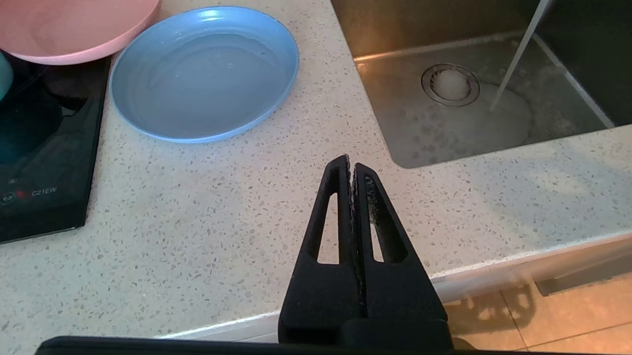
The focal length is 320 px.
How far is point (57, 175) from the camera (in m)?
0.314
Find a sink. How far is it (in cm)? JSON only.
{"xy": [520, 117], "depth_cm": 56.7}
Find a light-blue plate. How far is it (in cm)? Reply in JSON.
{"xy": [204, 73], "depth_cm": 37.7}
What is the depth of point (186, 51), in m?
0.394
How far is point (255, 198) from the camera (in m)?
0.299
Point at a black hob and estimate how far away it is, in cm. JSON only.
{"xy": [39, 162], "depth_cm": 32.1}
